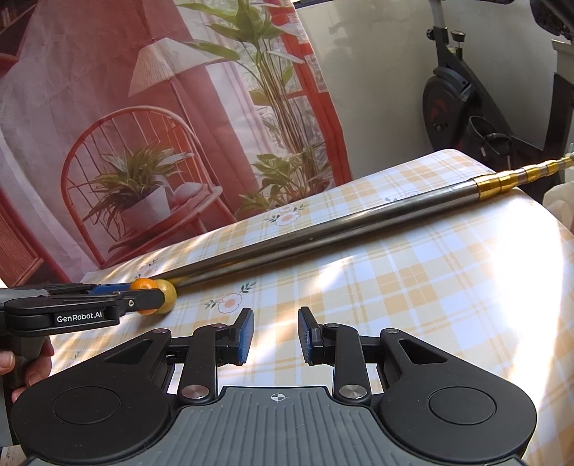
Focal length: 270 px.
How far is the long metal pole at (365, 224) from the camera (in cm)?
30.5
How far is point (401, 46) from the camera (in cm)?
90.8
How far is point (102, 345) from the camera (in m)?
0.335
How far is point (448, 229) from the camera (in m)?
0.256
